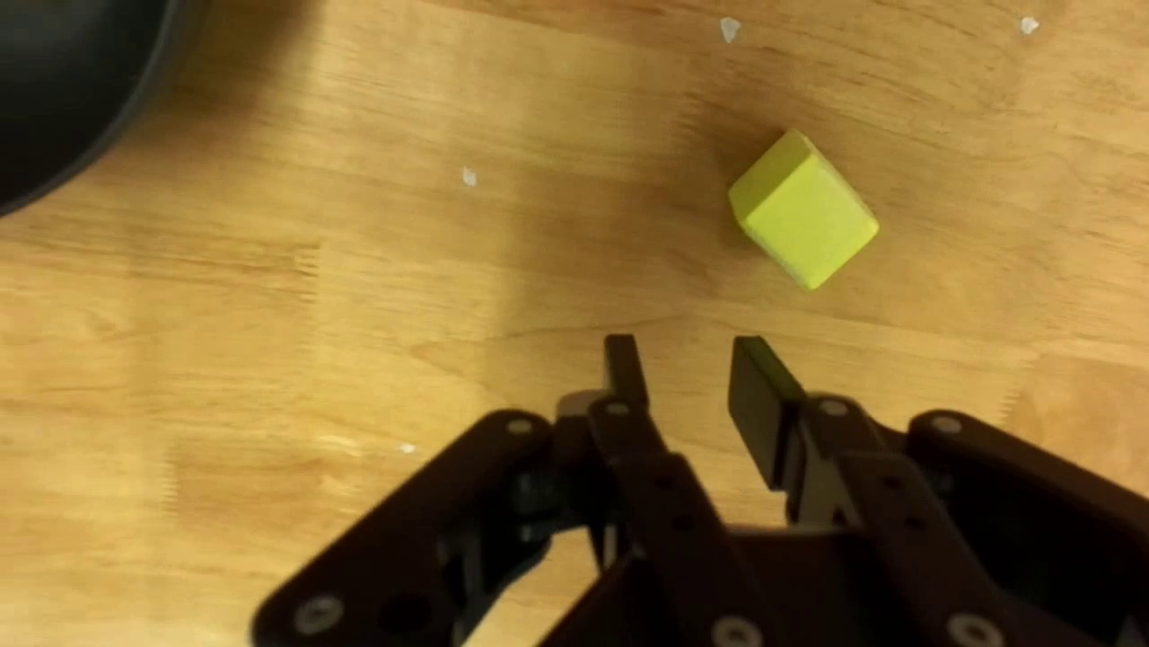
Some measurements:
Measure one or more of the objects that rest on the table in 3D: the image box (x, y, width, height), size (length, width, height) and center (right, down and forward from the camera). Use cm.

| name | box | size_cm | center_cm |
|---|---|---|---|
| yellow cube block | [729, 129, 150, 160] | [3.6, 3.0, 3.3] | [6.8, -3.7, 20.7] |

